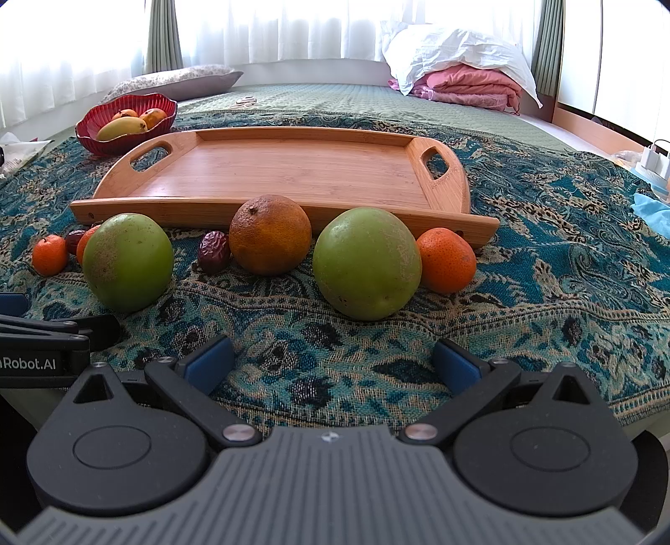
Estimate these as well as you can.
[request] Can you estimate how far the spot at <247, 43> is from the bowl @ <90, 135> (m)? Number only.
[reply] 1.374
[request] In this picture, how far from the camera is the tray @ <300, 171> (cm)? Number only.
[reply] 31.1
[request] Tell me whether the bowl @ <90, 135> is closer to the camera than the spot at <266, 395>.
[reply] No.
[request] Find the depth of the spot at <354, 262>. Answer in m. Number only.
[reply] 0.142
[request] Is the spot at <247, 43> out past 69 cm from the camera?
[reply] Yes.
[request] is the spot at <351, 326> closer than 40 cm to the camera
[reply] Yes.
